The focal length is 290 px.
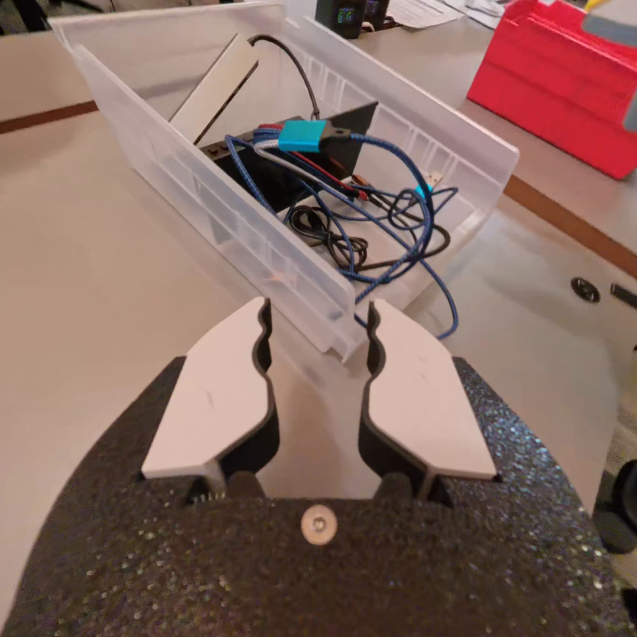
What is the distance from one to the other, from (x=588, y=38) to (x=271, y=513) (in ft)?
2.599

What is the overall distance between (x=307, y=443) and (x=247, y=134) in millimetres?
237

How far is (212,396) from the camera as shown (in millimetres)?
77

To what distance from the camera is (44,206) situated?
9.85 inches

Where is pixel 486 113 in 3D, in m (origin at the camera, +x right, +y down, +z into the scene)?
(0.268, -0.325, 0.470)

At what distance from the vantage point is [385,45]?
52.9 cm

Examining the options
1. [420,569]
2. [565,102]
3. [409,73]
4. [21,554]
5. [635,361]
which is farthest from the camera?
[635,361]

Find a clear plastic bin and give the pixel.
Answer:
(237,219)

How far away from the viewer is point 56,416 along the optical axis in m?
0.176

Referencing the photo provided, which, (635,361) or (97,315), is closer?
(97,315)

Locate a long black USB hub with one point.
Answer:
[224,150]

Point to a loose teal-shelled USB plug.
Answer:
(430, 183)

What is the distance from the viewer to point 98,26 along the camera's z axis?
0.217 m

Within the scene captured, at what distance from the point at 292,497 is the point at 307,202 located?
10.43 inches

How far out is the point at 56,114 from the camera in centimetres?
30.9

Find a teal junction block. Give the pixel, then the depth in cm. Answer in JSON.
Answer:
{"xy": [301, 135], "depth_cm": 15.5}

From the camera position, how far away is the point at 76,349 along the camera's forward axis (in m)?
0.197

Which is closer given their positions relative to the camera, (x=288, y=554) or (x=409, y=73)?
(x=288, y=554)

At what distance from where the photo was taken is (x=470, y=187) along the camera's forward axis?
0.880ft

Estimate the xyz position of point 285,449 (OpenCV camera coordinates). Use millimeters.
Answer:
(-22, 87, 189)

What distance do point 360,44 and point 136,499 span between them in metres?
0.687

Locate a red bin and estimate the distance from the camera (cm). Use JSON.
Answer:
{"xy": [559, 91], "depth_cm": 40.7}
